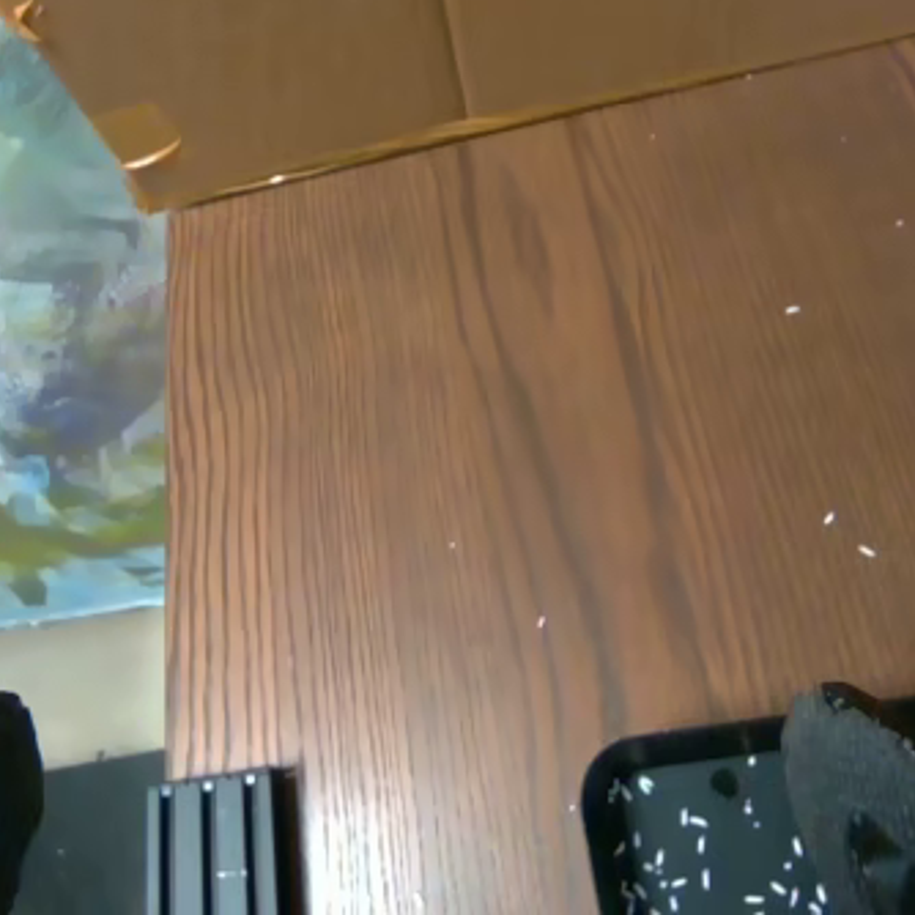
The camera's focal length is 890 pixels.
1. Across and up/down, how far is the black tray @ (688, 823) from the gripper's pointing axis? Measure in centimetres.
It's 11.9 cm to the right and 24.0 cm down in the gripper's frame.
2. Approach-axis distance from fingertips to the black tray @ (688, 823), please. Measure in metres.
0.188 m more.
